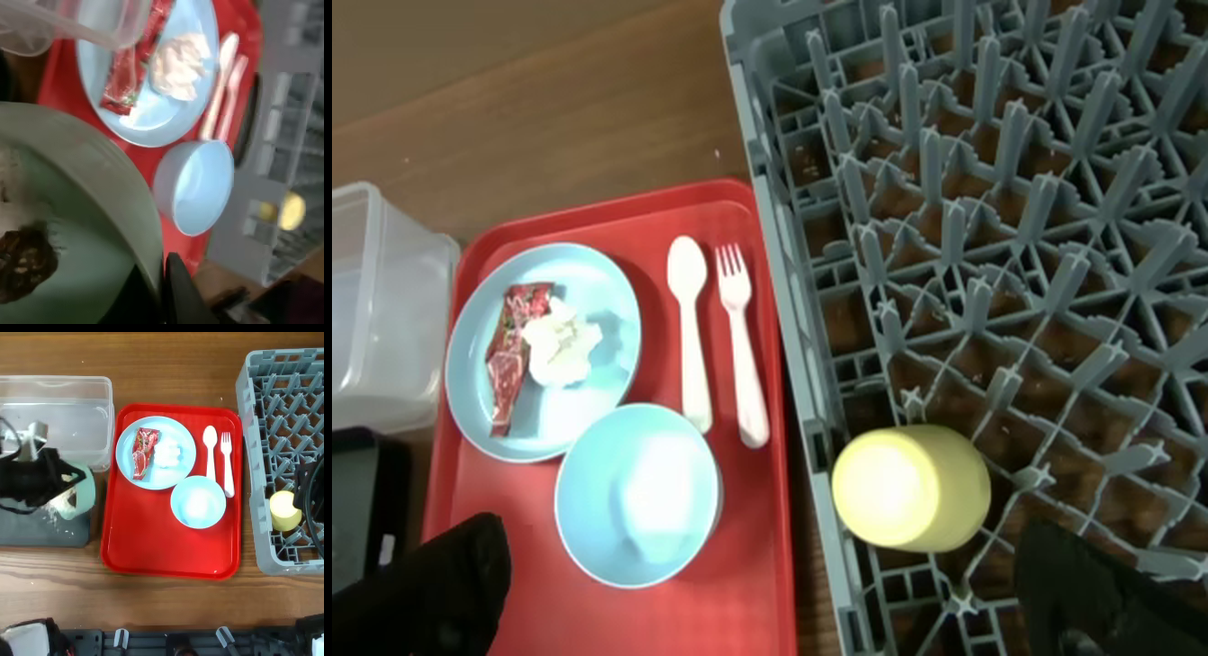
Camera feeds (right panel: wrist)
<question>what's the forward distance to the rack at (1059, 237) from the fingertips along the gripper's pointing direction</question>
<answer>Roughly 31.9 cm.</answer>
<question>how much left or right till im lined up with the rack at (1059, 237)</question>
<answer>20.0 cm to the right.</answer>
